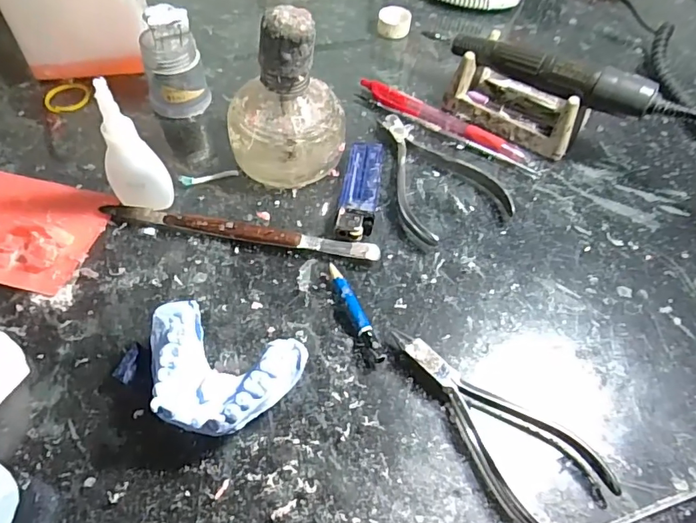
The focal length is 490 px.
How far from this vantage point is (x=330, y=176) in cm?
34.0

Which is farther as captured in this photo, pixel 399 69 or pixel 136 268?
pixel 399 69

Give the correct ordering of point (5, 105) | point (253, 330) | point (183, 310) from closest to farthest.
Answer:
point (183, 310) < point (253, 330) < point (5, 105)

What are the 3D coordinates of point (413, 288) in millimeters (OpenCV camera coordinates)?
(39, 16, 294)

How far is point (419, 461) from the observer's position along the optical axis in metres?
0.236

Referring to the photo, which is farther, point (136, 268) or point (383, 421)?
point (136, 268)

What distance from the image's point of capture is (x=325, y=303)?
0.282 metres

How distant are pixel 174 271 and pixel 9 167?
0.150 m

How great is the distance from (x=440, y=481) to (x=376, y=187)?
178mm

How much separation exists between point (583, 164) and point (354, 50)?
21.5 cm

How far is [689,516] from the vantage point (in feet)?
0.754

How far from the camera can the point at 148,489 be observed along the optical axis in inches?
8.80

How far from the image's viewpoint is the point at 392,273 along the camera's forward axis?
0.981ft

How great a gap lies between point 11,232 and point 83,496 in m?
0.164

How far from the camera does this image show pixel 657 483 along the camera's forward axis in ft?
0.770

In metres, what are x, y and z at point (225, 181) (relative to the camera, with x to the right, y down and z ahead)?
(-0.082, -0.054, 0.331)

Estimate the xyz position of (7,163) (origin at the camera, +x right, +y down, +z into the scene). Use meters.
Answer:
(-0.230, -0.067, 0.332)

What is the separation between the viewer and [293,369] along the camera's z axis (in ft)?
0.781

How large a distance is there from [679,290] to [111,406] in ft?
1.080

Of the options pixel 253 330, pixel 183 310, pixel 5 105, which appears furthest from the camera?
pixel 5 105

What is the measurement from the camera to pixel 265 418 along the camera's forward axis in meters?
0.244

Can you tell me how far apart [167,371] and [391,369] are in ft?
0.366

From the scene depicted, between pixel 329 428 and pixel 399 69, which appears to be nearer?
pixel 329 428
